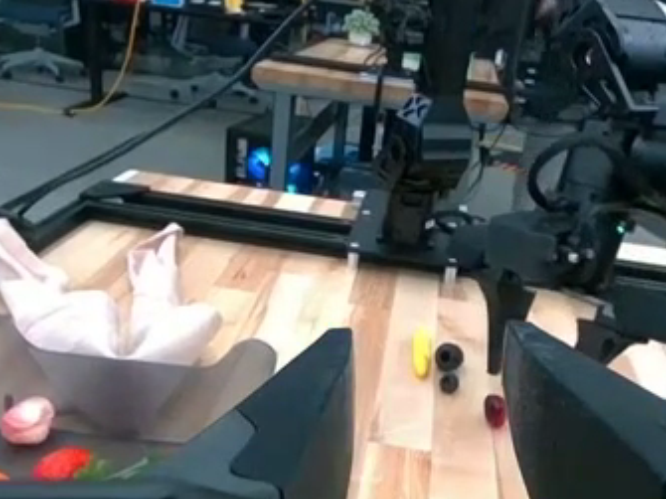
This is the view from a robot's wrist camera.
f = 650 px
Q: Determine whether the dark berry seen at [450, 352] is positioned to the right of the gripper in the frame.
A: yes
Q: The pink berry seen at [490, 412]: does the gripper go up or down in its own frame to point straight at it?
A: down
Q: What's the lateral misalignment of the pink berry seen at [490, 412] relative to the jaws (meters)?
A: right: 0.080 meters
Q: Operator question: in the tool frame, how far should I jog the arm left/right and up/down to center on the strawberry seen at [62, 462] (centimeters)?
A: left: 17.5 centimeters, then down: 17.5 centimeters
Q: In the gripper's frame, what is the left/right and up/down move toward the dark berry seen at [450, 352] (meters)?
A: right: 0.057 meters, then down: 0.212 meters
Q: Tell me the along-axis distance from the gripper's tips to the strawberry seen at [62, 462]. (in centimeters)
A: ~18.7 centimeters
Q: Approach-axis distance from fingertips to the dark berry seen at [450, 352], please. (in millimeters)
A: ~371 millimeters
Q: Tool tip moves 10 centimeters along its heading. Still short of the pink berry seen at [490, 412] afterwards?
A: yes
